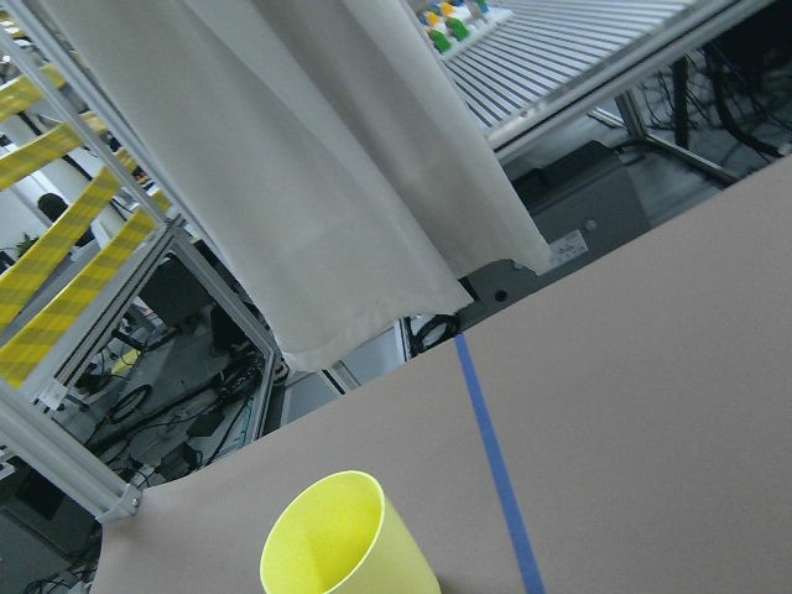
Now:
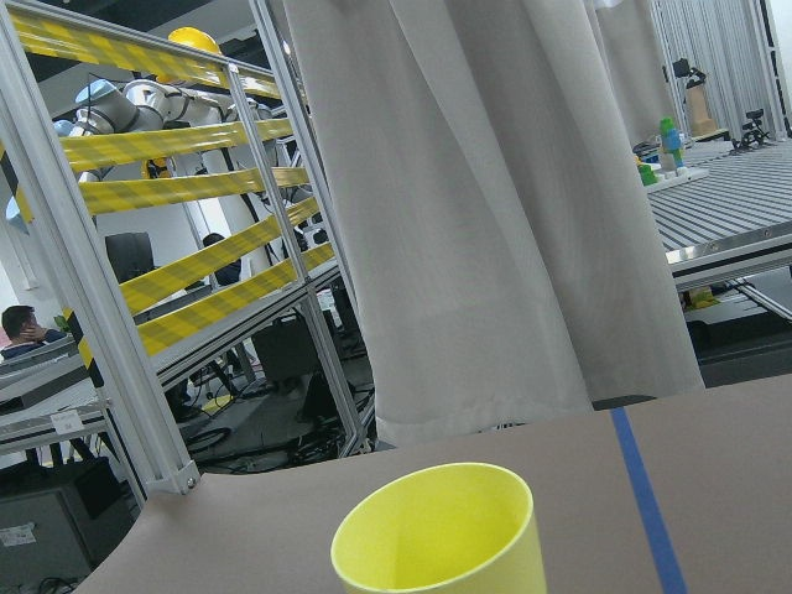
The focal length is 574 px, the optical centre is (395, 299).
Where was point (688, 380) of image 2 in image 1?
[531, 242]
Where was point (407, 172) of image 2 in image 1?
[228, 118]
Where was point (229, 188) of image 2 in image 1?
[45, 157]
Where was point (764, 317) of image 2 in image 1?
[590, 147]
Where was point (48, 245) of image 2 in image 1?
out of view
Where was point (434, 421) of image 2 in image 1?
[334, 338]
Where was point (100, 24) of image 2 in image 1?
out of view
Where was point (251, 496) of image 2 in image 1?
[192, 500]
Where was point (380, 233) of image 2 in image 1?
[223, 186]
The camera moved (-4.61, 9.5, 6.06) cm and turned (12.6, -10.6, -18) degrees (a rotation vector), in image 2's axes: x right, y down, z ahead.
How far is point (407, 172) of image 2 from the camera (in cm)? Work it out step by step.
Match in image 1: (228, 118)
Lens distortion: small
Without the rotation = (228, 118) rotated by (-12.6, 10.6, 18) degrees = (382, 228)
Parallax in y = 228 − 172 = 56 px
Pixels from centre = 228 − 299 = -71 px
Depth = (focal length × move down − pixels from centre × move ahead) / parallax = (574 × 9.5 − (-71) × 6.06) / 56 = (5453 − (-430.26)) / 56 = 5883.26 / 56 = 105.1 cm
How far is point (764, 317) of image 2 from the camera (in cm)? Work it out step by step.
Match in image 1: (590, 147)
Lens distortion: small
Without the rotation = (590, 147) rotated by (-12.6, 10.6, 18) degrees = (732, 356)
Parallax in y = 356 − 317 = 39 px
Pixels from centre = 356 − 299 = 57 px
Depth = (focal length × move down − pixels from centre × move ahead) / parallax = (574 × 9.5 − 57 × 6.06) / 39 = (5453 − 345.42) / 39 = 5107.58 / 39 = 131.0 cm
